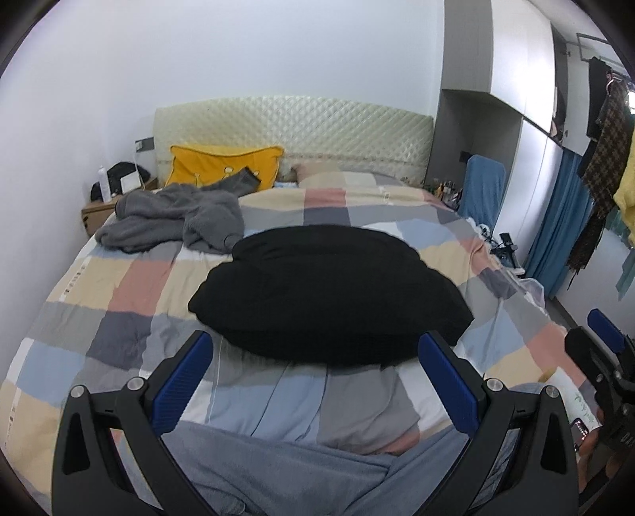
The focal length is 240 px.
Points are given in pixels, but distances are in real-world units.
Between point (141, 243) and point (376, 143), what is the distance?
134.3cm

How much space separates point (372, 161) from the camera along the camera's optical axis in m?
1.403

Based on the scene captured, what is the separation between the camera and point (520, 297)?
1.945ft

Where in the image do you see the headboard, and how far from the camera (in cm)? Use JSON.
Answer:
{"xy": [293, 127], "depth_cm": 124.8}

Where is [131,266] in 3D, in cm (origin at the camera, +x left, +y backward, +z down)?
(58.5, -62.4, 1.3)

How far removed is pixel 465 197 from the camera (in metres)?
1.156

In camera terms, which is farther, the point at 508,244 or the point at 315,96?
the point at 315,96

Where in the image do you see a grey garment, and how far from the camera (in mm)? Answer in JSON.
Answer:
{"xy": [174, 218], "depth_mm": 766}

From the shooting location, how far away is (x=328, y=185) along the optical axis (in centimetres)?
115.6

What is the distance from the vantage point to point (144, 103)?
1043mm

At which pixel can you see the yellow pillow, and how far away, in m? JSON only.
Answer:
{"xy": [222, 162], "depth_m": 1.170}

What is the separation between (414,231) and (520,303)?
1.621ft

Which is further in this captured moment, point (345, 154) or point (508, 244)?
point (345, 154)

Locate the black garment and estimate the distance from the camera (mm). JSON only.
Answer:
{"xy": [329, 293], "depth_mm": 389}

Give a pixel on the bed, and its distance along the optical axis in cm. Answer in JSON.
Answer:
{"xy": [118, 286], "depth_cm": 54.2}

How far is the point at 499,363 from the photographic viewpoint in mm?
418

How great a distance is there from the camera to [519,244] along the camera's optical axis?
147.7 centimetres

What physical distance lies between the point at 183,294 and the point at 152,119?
53.29 inches

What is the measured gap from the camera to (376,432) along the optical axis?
309mm

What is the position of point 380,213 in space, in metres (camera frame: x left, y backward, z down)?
(-0.271, -0.982, -0.201)

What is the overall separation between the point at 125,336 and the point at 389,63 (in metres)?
1.837
